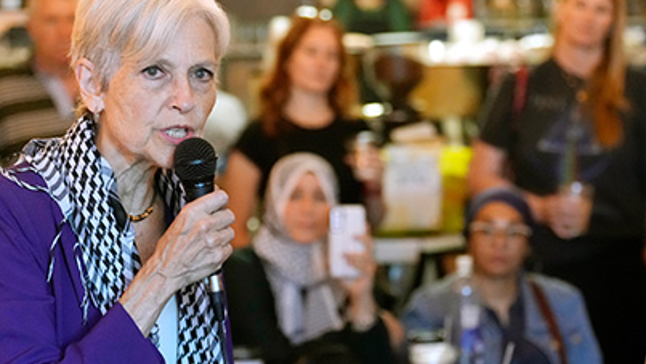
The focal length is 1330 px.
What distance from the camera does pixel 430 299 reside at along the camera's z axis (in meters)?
3.86

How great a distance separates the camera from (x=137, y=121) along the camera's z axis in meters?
1.69

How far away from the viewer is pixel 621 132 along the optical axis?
4.12m

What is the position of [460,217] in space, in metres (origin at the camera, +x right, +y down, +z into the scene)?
(0.54, 0.14, 5.15)

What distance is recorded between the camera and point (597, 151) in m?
4.11

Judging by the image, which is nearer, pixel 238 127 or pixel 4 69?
pixel 4 69

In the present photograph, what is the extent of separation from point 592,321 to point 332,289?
0.88m

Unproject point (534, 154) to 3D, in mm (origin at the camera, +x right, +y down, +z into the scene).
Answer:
(659, -85, 4126)

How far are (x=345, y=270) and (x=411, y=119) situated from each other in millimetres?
2035

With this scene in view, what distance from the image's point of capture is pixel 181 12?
1.67 meters

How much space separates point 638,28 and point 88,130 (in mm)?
7231

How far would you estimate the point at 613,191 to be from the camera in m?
4.12

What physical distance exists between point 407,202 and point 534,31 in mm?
3914

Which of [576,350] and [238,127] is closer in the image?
[576,350]

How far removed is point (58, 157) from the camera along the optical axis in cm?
174

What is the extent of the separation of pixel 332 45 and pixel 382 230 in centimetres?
98

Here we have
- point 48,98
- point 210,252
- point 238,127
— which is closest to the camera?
point 210,252

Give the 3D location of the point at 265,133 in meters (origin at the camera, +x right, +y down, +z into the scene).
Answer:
(-0.19, -0.16, 4.32)

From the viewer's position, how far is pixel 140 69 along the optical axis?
65.8 inches

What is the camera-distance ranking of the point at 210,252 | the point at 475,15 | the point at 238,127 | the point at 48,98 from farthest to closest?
the point at 475,15, the point at 238,127, the point at 48,98, the point at 210,252

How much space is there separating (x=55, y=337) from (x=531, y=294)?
7.52ft

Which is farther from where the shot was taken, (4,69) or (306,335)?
(4,69)

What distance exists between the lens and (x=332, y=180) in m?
4.10
